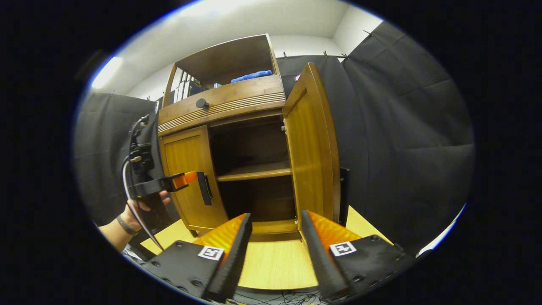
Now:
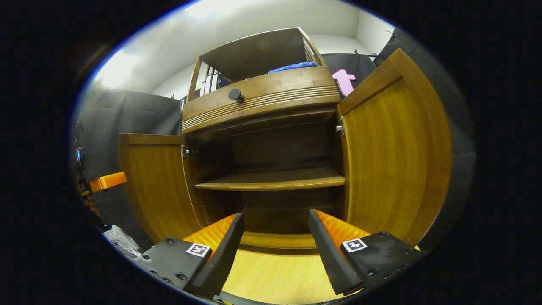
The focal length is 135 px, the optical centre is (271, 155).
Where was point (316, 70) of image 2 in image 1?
[269, 79]
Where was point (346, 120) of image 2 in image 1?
[286, 122]
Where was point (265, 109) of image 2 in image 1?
[225, 115]
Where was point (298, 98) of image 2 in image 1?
[251, 104]
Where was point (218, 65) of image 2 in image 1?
[191, 70]
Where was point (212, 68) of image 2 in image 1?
[186, 74]
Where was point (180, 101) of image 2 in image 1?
[155, 103]
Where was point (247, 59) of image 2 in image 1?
[217, 65]
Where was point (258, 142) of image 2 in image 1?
[224, 140]
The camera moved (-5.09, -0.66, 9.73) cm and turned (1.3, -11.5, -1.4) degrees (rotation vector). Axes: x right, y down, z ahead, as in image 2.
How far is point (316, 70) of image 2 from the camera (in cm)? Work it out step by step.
In image 1: (269, 79)
Lens distortion: too large to triangulate
Depth by eye ≈ 29.4 cm
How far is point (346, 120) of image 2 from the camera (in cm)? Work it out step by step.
In image 1: (286, 122)
Lens distortion: too large to triangulate
Depth by eye ≈ 28.5 cm
